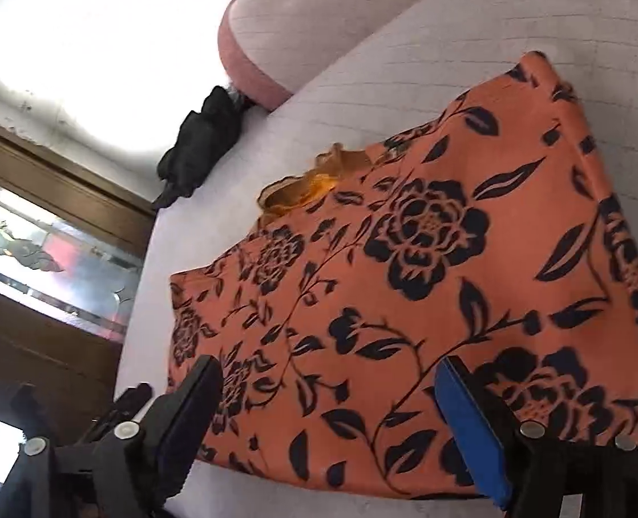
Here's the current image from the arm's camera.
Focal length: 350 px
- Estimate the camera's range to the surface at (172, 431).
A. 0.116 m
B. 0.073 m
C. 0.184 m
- B
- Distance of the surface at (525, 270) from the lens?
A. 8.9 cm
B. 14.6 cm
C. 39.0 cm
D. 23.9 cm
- B
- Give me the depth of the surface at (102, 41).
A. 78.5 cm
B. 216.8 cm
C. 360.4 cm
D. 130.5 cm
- A
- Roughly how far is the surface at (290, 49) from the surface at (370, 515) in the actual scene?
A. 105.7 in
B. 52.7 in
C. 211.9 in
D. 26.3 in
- D
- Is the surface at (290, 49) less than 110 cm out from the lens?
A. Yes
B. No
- A
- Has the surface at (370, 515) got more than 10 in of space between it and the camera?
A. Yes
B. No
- B
